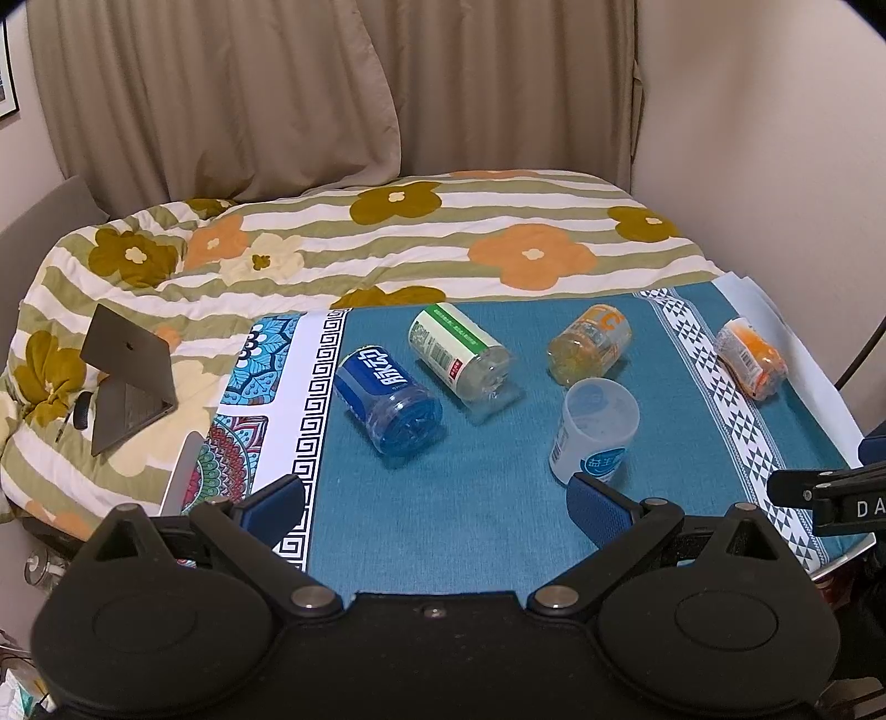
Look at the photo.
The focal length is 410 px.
Prompt: Determine the physical width of the green-and-white cup @ column 457, row 352.
Response: Just about 59 mm.

Prompt: What would a ruler say the green-and-white cup @ column 457, row 352 is, lengthwise?
Response: Probably 103 mm.

Prompt: camera to the yellow cup @ column 590, row 344 distance pls
Response: 355 mm, roughly.

Prompt: Tell me which of the blue label @ column 604, row 462 and the orange cup @ column 751, row 358 is more distant from the lens.
Response: It would be the orange cup.

Prompt: Looking at this photo, is the blue cup @ column 388, row 402 or the flowered quilt @ column 388, row 238 farther from where the picture was taken?
Response: The flowered quilt is further.

Prompt: Which would the camera see as farther away: the open laptop @ column 128, row 377 or the green-and-white cup @ column 457, row 352?
Response: The open laptop is the more distant one.

